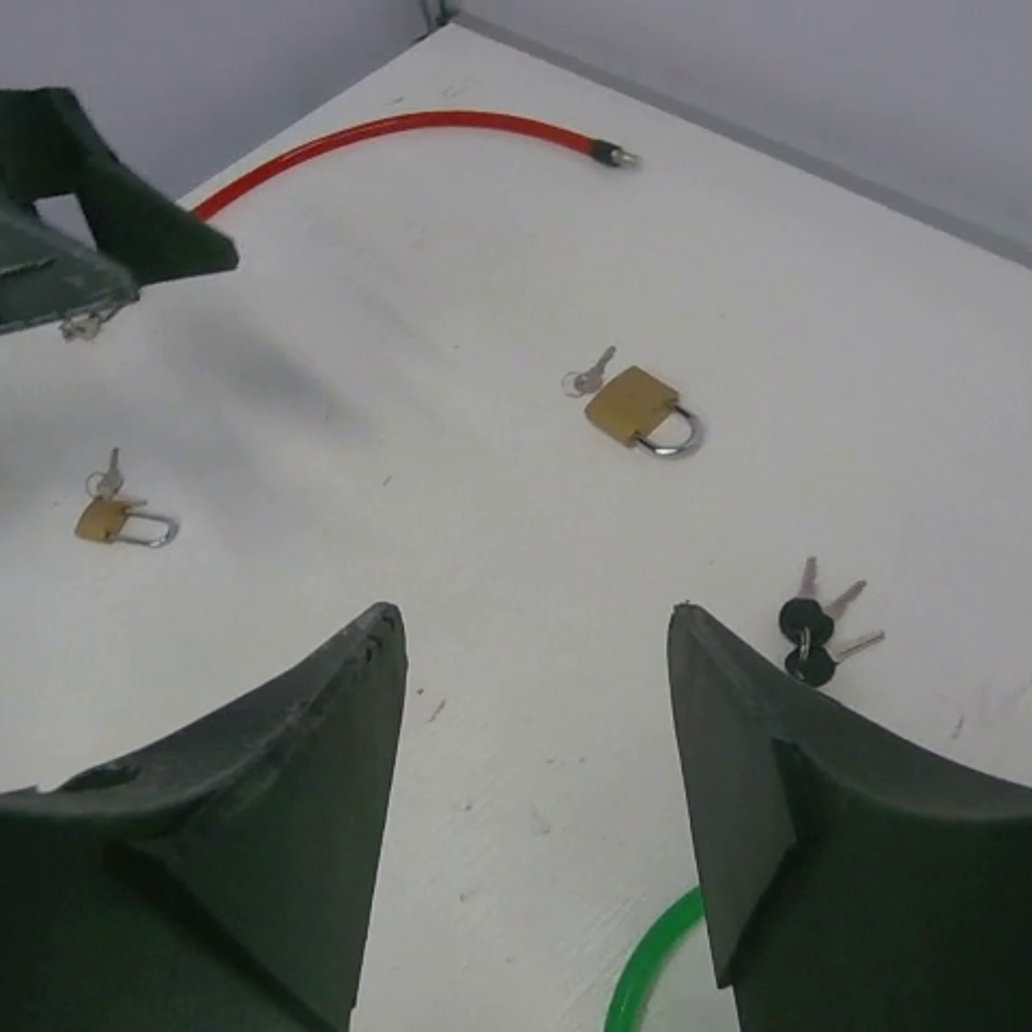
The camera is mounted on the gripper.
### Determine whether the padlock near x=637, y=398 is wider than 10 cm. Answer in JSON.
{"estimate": false}

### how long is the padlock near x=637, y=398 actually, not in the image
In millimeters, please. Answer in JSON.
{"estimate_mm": 71}

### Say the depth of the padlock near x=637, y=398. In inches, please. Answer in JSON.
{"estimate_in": 20.8}

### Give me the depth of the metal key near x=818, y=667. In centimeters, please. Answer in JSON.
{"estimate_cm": 42.2}

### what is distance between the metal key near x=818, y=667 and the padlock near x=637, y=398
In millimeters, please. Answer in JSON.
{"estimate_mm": 202}

